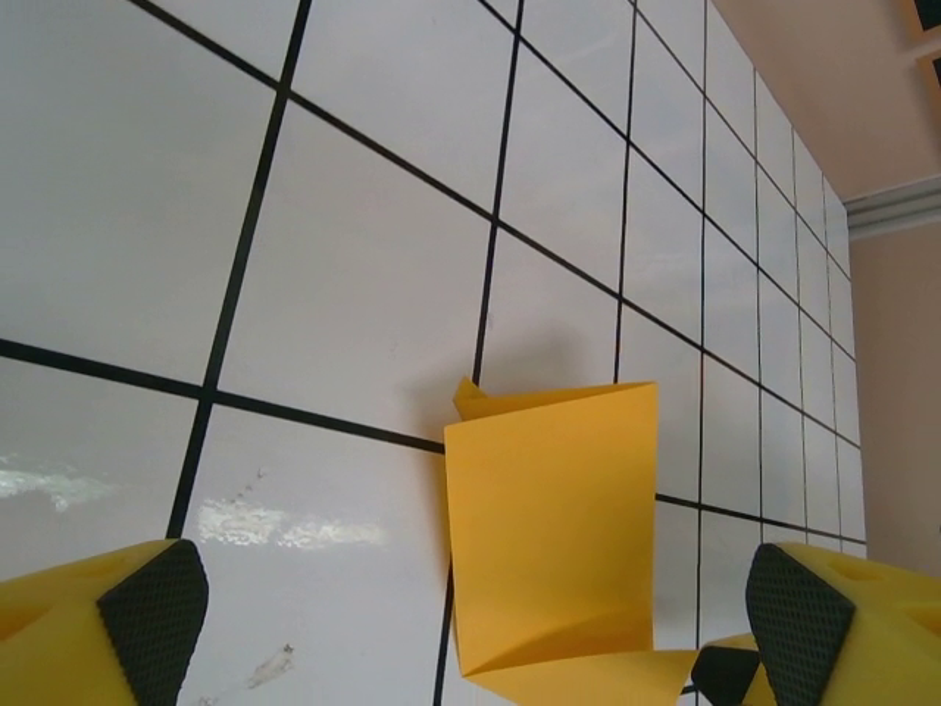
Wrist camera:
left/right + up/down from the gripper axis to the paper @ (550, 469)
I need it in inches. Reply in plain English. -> Shift 1.1 inches to the right and 2.4 inches down.
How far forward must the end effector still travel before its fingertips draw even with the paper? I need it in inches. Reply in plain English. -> 4.2 inches ahead.
